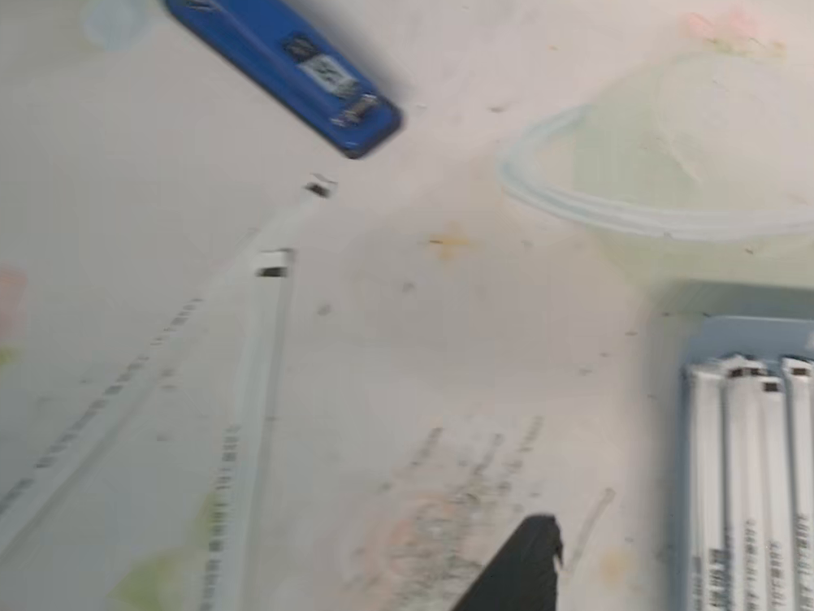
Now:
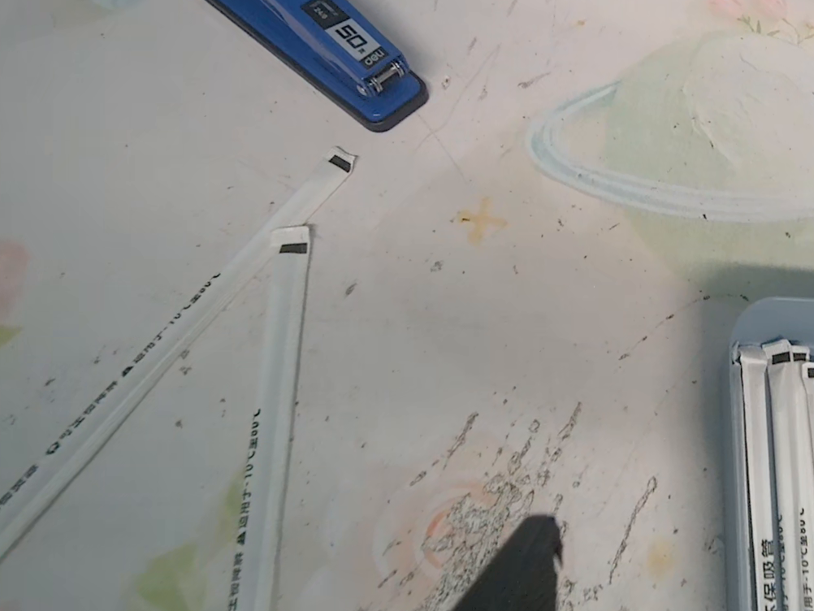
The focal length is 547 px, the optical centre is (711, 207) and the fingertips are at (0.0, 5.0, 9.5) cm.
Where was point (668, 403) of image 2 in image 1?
[625, 417]
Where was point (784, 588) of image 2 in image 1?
[730, 595]
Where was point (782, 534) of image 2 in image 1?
[730, 543]
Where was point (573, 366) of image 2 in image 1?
[535, 382]
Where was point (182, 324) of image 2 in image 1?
[165, 345]
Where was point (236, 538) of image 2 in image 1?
[210, 546]
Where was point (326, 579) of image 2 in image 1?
[294, 584]
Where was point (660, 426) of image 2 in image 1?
[616, 440]
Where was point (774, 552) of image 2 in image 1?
[722, 560]
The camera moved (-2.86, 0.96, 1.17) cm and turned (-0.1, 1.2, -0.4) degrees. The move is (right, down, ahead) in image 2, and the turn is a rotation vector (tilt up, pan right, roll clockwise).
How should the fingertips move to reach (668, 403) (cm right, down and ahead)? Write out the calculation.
Match in image 1: (625, 417)
Lens distortion: small
Without the rotation = (625, 417) rotated by (0.1, -1.2, 0.4) degrees = (612, 416)
Shift in x = 612 - 668 = -56 px
Pixels from centre = 612 - 711 = -99 px
Depth = (focal length * move right - pixels from centre * move ahead) / shift = (547 * (-2.86) - (-99) * 1.17) / (-56) = (-1564.42 - (-115.83)) / (-56) = -1448.59 / (-56) = 25.9 cm
Right of the camera ~ -2.0 cm
Down from the camera ~ 8.7 cm
Offset = (right, down, depth) - fingertips = (-2.0, 8.7, 25.9) - (0.0, 5.0, 9.5) = (-2.0, 3.7, 16.4) cm
Between the fingers? no
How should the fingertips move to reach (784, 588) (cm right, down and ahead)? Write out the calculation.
Match in image 1: (730, 595)
Lens distortion: small
Without the rotation = (730, 595) rotated by (0.1, -1.2, 0.4) degrees = (716, 593)
Shift in x = 716 - 784 = -68 px
Pixels from centre = 716 - 711 = 5 px
Depth = (focal length * move right - pixels from centre * move ahead) / shift = (547 * (-2.86) - 5 * 1.17) / (-68) = (-1564.42 - 5.85) / (-68) = -1570.27 / (-68) = 23.1 cm
Right of the camera ~ 3.1 cm
Down from the camera ~ 15.0 cm
Offset = (right, down, depth) - fingertips = (3.1, 15.0, 23.1) - (0.0, 5.0, 9.5) = (3.1, 10.0, 13.6) cm
Between the fingers? no
